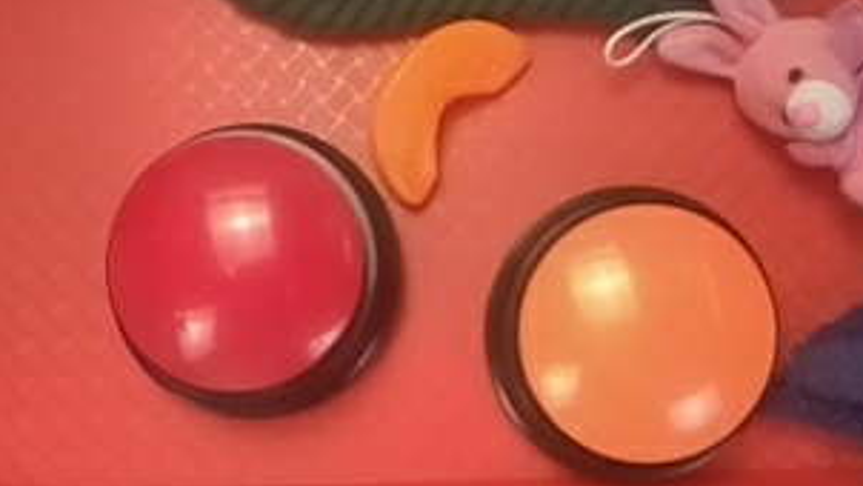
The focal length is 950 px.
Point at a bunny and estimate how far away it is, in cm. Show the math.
Position in the image: (858, 104)
Opposite edges: (769, 132), (859, 3)
Size in the image = sqrt((859 - 769)^2 + (132 - 3)^2) = 157 px
Actual size ≈ 4.2 cm
Distance = focal length * actual size / size in the image = 950 * 4.2 / 157 = 25.4 cm
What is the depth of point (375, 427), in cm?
28.8
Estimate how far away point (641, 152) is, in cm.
29.1
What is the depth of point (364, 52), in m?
0.290
